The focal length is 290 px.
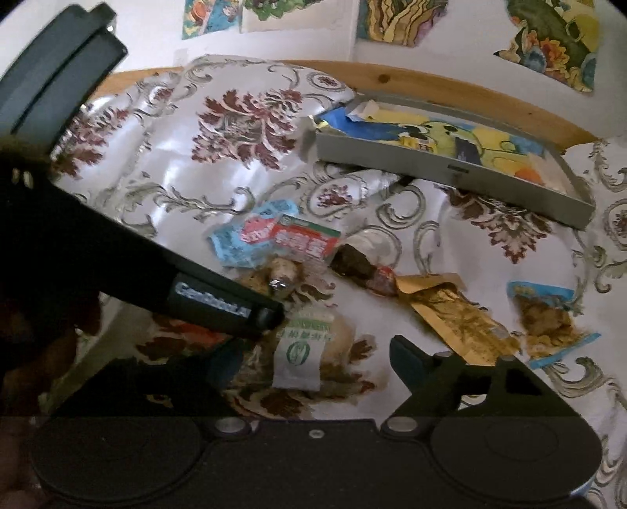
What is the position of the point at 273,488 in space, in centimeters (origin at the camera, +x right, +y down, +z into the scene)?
(-0.7, 3.7, 3.9)

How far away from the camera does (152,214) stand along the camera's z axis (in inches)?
8.89

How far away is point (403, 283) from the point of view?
0.718 feet

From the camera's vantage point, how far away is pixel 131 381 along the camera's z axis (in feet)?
0.214

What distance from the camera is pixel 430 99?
0.443m

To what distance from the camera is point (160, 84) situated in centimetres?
37.1

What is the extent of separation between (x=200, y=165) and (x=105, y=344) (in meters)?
0.242

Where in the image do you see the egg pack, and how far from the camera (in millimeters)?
[301, 243], 247 millimeters

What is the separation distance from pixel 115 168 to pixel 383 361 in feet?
1.171

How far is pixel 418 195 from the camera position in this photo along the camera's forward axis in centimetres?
27.8

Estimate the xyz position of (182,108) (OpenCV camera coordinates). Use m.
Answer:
(-0.181, -0.217, 0.319)

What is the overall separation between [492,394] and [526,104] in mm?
556

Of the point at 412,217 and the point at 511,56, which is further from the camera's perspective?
the point at 511,56

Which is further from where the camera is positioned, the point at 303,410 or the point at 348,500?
the point at 303,410

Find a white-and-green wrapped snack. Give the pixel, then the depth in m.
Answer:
[297, 352], 0.137 m

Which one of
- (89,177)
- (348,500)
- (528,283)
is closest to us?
(348,500)

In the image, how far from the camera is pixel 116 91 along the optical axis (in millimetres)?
392

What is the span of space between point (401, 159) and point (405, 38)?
39.4 cm

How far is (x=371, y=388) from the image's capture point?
0.149m
